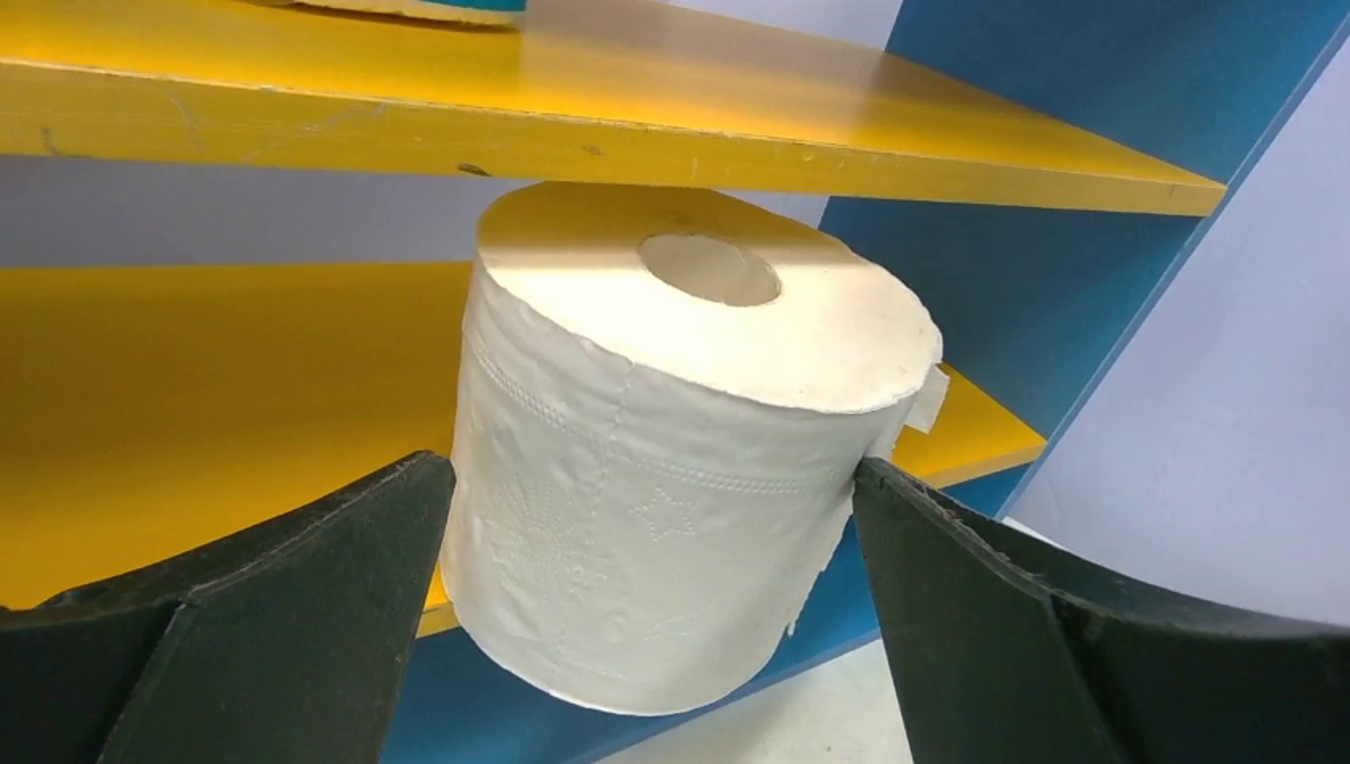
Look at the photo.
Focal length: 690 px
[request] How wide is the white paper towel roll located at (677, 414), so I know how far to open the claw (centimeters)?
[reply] approx. 9.1 centimetres
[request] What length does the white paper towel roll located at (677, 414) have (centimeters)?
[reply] approx. 13.9 centimetres
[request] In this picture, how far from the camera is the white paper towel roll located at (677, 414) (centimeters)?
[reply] approx. 12.1 centimetres
